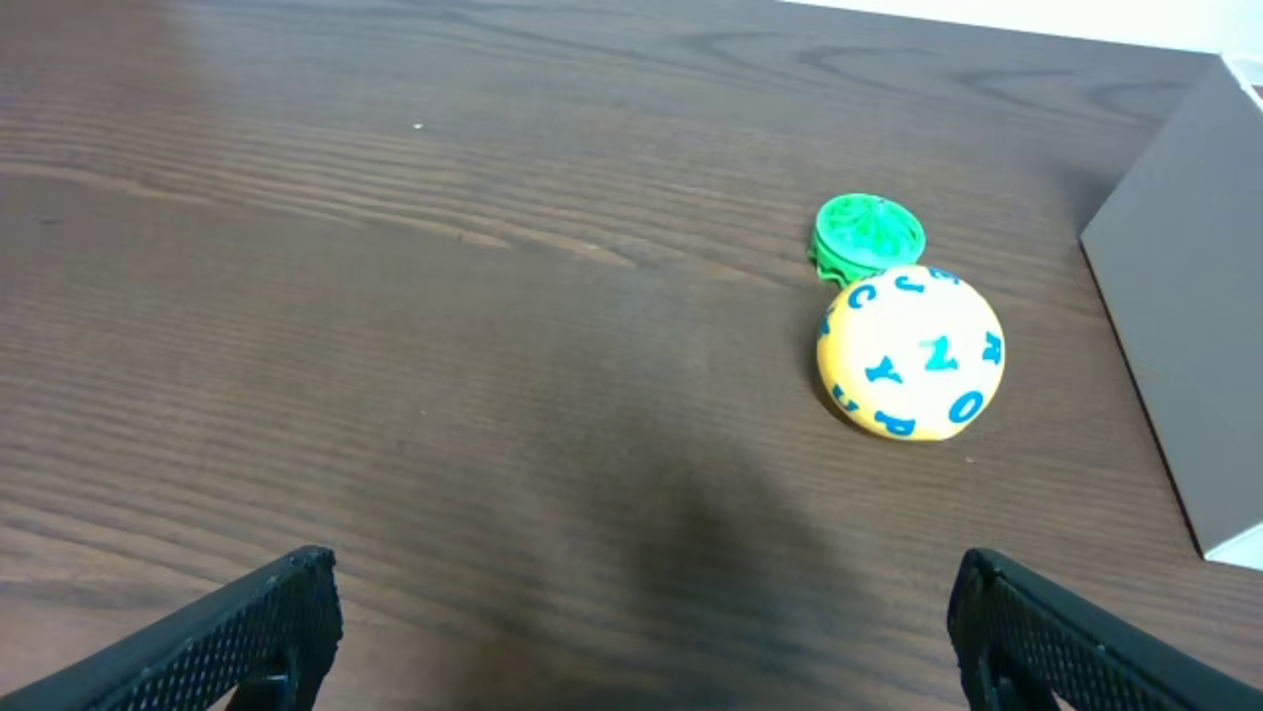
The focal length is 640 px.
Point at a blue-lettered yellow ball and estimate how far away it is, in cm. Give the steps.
Pixel: (910, 344)
Endpoints: (911, 267), (911, 439)
Span in pixels = 439 − 267 = 172 px
Real span ≈ 6.2 cm
Depth = focal length × real span ÷ span in pixels = 640 × 6.2 ÷ 172 = 23.1 cm
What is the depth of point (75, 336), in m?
0.271
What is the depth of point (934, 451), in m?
0.255
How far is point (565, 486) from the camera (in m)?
0.238
